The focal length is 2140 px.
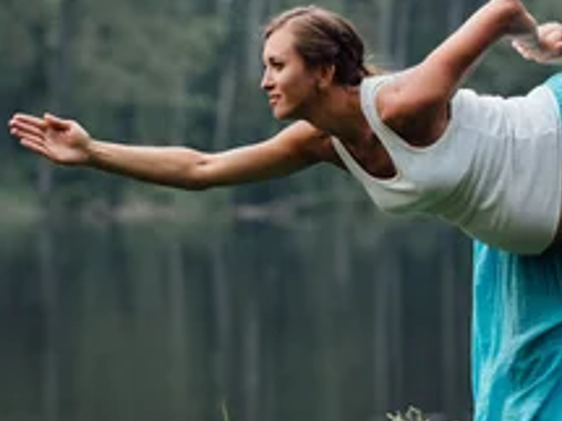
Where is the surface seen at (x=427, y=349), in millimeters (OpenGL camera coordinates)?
(2016, -1909, -29534)

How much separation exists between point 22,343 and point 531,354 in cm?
2347

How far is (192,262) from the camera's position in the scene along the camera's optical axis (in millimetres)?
47607

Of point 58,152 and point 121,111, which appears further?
point 121,111

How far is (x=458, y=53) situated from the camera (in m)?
6.67

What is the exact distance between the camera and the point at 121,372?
2716 cm

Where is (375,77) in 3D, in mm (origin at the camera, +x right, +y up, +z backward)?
(306, 434, -6961)

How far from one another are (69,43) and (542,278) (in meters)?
64.3

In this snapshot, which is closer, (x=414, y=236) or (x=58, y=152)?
(x=58, y=152)

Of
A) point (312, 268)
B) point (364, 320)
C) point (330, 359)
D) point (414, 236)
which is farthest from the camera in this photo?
point (414, 236)

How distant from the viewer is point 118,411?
76.7 ft

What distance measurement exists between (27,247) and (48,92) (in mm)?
18293

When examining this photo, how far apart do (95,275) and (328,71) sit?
3726cm

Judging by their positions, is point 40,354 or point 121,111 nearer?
point 40,354

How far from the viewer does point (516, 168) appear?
6973mm

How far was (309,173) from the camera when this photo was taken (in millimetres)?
73777

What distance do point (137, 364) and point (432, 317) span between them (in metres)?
7.61

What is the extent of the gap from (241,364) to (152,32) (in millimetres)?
45010

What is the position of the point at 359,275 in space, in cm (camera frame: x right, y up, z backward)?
(161, -134, -4399)

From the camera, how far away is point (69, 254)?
50.8 m

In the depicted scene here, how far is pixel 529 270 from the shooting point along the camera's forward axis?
7404 mm

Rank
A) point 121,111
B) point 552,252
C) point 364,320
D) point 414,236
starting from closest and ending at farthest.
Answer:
1. point 552,252
2. point 364,320
3. point 414,236
4. point 121,111

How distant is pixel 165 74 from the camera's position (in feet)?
234
